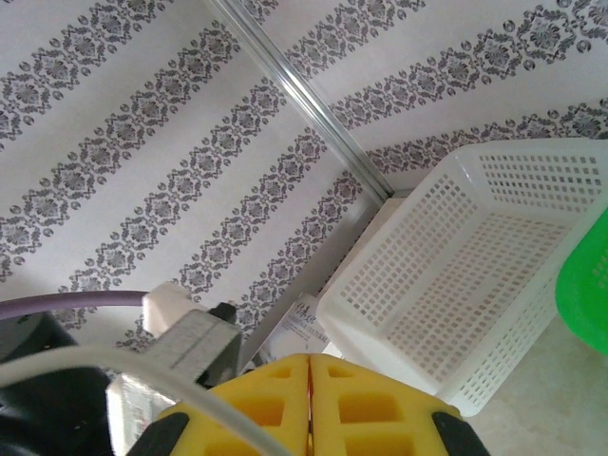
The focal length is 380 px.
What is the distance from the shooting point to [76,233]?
62.5 cm

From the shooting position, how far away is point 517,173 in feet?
1.651

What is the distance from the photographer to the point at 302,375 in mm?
77

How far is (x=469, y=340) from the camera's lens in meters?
0.453

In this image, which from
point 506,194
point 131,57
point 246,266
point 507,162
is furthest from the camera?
point 246,266

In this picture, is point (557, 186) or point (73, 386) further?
point (557, 186)

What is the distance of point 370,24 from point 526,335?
47.2cm

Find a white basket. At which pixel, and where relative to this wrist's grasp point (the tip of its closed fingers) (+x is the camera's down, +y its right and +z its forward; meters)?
[494,275], offset (0.023, 0.251, 0.399)

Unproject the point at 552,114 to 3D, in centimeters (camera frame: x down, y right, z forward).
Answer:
(-15.4, 32.6, 48.5)

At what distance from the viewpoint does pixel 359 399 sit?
71 millimetres

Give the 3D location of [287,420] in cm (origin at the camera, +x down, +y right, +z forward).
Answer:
(3.1, -0.3, 6.2)

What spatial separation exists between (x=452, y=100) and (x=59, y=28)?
635mm

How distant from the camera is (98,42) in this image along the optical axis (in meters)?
0.621

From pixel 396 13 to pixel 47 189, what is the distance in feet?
1.969

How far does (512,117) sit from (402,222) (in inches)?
8.41

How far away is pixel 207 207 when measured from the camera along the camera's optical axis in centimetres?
72.4

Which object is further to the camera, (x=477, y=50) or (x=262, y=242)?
(x=262, y=242)

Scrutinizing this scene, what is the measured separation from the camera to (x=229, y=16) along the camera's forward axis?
0.700 m
